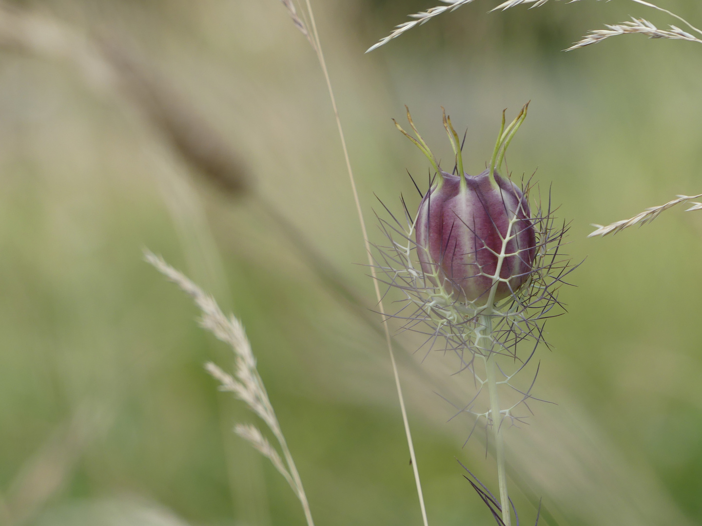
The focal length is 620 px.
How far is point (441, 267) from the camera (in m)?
0.125
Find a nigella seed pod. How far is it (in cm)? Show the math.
Pixel: (474, 226)
Endpoints: (444, 111), (481, 307)
Apparent size = sqrt((481 - 444)^2 + (307 - 111)^2) = 199 px
Real size ≈ 3.9 cm
Distance = focal length * real size / apparent size = 620 * 3.9 / 199 = 12.2 cm
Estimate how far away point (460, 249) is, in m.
0.122
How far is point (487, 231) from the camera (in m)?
0.120
